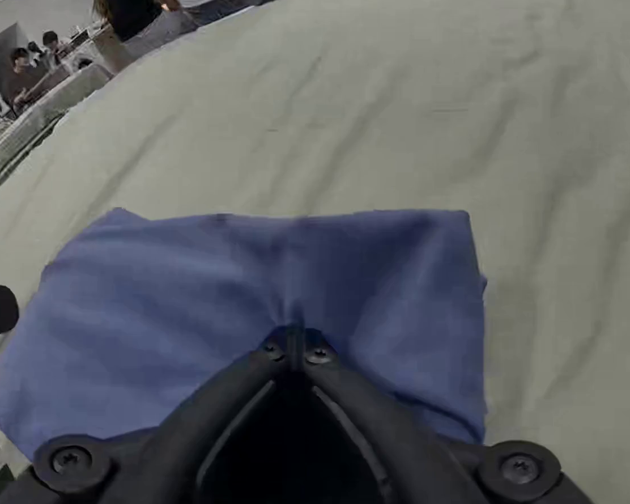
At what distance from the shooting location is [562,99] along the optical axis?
17.2cm

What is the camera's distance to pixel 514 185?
0.497ft

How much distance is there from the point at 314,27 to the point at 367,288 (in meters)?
0.491

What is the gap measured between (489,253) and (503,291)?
0.020m

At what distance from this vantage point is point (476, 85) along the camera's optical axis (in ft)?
0.695

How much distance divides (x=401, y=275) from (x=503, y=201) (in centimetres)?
7.6

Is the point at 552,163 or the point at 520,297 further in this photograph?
the point at 552,163

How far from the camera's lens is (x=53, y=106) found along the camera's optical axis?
4.381 ft

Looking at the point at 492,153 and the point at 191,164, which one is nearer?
the point at 492,153

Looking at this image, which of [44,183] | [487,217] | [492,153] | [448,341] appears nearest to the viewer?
[448,341]

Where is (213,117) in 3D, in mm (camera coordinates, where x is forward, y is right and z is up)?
(325, -115, 147)

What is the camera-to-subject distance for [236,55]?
0.477m

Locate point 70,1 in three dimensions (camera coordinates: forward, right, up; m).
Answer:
(3.812, -5.034, 4.760)

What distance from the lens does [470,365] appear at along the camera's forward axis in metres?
0.102

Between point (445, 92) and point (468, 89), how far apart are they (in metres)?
0.019

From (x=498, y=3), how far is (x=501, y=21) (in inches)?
3.76

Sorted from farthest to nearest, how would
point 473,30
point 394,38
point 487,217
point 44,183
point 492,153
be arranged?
point 44,183 > point 394,38 > point 473,30 > point 492,153 > point 487,217

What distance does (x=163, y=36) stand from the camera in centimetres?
122.3

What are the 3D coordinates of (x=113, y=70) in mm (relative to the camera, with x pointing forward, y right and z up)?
(1907, -1596, 1349)

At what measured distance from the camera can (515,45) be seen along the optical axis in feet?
0.753

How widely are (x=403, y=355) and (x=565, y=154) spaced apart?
0.500 ft

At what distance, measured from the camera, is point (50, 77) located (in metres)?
2.112

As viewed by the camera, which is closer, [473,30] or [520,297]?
[520,297]
